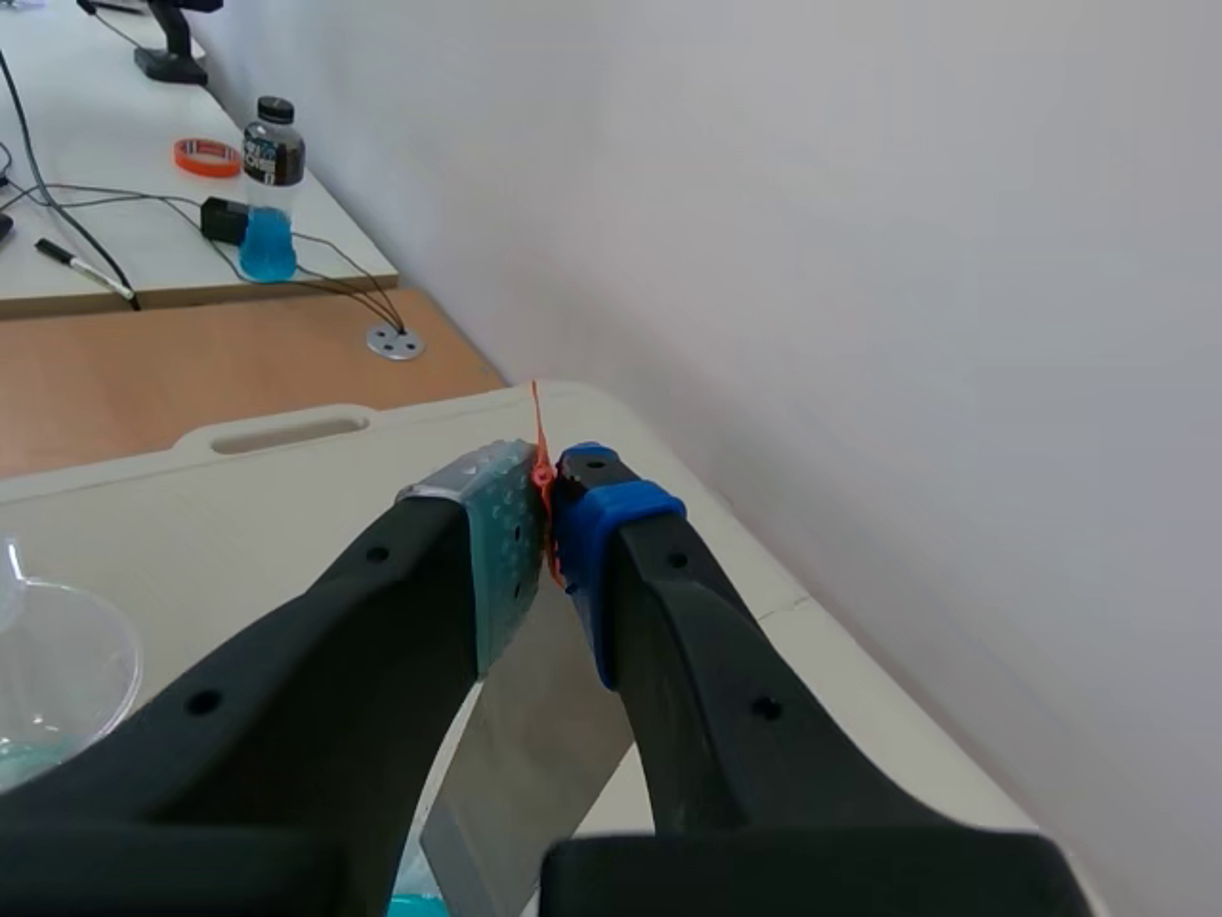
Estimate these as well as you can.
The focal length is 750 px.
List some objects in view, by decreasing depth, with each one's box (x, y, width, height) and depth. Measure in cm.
black monitor stand: [134, 0, 89, 86], 131.5 cm
orange tape roll: [174, 138, 68, 42], 113.9 cm
black power adapter: [200, 197, 48, 49], 98.3 cm
clear plastic bottle: [241, 96, 65, 187], 87.0 cm
clear plastic cup: [0, 539, 141, 254], 28.0 cm

